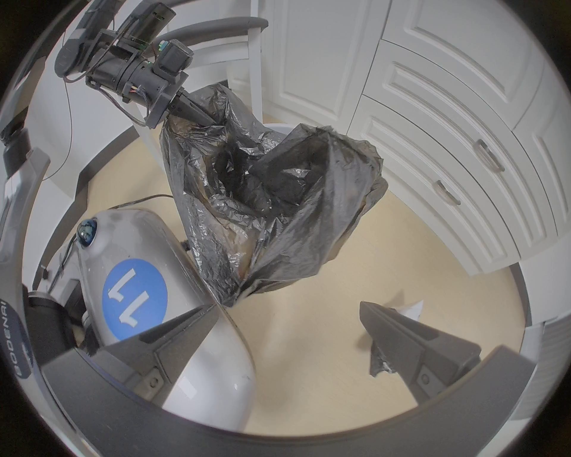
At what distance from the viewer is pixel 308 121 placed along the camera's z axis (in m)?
0.570

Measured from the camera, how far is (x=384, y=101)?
314 mm

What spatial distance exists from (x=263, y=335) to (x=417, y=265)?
1.719 ft

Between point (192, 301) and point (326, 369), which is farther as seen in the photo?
point (326, 369)

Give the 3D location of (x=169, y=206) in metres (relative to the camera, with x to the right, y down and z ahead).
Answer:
(-0.400, -0.078, 0.450)

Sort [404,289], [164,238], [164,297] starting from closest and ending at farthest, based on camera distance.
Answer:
[164,297], [164,238], [404,289]

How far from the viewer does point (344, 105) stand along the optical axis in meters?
0.416

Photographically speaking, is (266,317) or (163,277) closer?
(163,277)

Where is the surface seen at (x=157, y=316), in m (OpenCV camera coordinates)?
(-0.127, 0.086, 0.111)

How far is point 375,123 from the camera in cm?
38.9

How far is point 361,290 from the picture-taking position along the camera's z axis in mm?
378

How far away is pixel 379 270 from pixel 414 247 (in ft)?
0.616

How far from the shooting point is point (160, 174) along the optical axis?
1.674ft

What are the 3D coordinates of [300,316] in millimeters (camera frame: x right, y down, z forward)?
(37, 214, 349)

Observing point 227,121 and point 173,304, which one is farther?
point 227,121

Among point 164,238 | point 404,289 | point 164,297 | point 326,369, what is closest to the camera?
point 164,297

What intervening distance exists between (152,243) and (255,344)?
319 millimetres

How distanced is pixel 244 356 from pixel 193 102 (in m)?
0.316

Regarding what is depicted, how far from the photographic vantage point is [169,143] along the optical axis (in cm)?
13.2

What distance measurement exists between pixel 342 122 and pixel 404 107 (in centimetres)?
22.6

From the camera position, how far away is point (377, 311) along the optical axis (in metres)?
0.071

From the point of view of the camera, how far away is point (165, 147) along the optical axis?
12.9 centimetres

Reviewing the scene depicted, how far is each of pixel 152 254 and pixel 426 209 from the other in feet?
2.464
